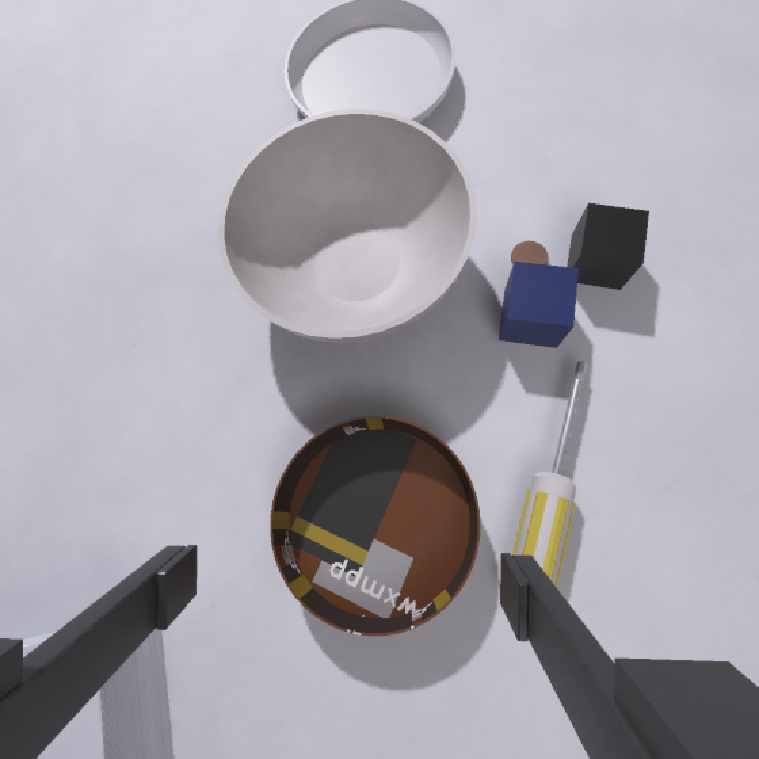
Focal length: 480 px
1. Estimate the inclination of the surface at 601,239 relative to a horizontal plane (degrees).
0
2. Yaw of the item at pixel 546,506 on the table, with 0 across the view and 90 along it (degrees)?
72
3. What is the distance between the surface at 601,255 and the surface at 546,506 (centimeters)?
12
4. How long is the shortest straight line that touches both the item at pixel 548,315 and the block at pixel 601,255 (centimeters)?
1
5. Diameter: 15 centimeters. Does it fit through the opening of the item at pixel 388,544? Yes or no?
no
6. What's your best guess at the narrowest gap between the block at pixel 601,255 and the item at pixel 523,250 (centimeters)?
1
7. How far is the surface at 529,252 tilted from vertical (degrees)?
90
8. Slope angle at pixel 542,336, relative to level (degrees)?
90
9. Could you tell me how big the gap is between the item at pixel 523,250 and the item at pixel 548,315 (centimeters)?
1
